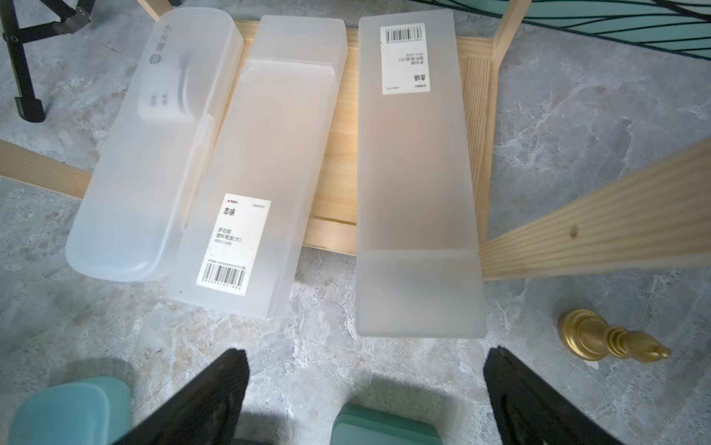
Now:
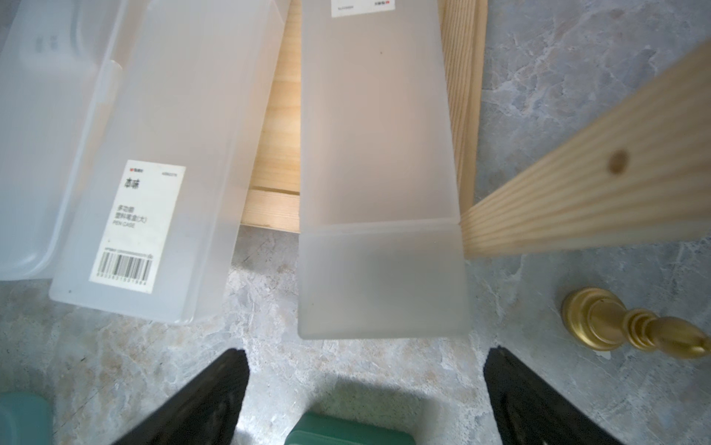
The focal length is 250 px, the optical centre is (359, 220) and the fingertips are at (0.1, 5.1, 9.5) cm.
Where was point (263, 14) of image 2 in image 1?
[327, 83]
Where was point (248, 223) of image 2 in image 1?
[307, 245]
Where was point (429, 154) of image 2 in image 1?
[454, 199]
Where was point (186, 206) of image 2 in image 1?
[270, 231]
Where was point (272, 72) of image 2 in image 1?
[328, 126]
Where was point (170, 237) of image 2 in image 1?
[259, 254]
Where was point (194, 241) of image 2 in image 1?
[277, 258]
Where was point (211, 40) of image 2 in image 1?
[288, 104]
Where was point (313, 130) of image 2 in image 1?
[364, 177]
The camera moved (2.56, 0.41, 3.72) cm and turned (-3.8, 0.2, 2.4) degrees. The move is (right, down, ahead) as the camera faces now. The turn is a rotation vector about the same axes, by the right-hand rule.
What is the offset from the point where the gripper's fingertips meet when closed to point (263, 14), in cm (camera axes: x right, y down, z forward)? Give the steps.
Same point in image 1: (327, 83)
Lens distortion: small
With the camera's turn undone = (327, 83) rotated by (3.8, -0.2, -2.4) degrees = (319, 62)
Shift in x = 319 - 263 = 56 px
Pixels from centre = 319 - 359 = -40 px
Depth = (focal length * move right - pixels from centre * move ahead) / shift = (250 * 2.56 - (-40) * 3.72) / 56 = (640 - (-148.8)) / 56 = 788.8 / 56 = 14.1 cm
Right of the camera ≈ -5.5 cm
Down from the camera ≈ -10.8 cm
Offset = (right, down, depth) - fingertips = (-5.5, -10.8, 14.1) - (0.1, 5.1, 9.5) = (-5.6, -15.9, 4.6) cm
If I closed now, would that point be between the fingertips? no
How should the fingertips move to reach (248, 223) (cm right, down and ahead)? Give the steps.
Same point in image 1: (307, 245)
Lens distortion: small
With the camera's turn undone = (307, 245) rotated by (3.8, -0.2, -2.4) degrees = (307, 231)
Shift in x = 307 - 248 = 59 px
Pixels from centre = 307 - 359 = -52 px
Depth = (focal length * move right - pixels from centre * move ahead) / shift = (250 * 2.56 - (-52) * 3.72) / 59 = (640 - (-193.44)) / 59 = 833.44 / 59 = 14.1 cm
Right of the camera = (x - centre x) * depth / focal length = (248 - 359) * 14.1 / 250 = -6.3 cm
Down from the camera = (y - centre y) * depth / focal length = (223 - 220) * 14.1 / 250 = 0.2 cm
Offset = (right, down, depth) - fingertips = (-6.3, 0.2, 14.1) - (0.1, 5.1, 9.5) = (-6.4, -4.9, 4.6) cm
If I closed now, would that point be between the fingertips? no
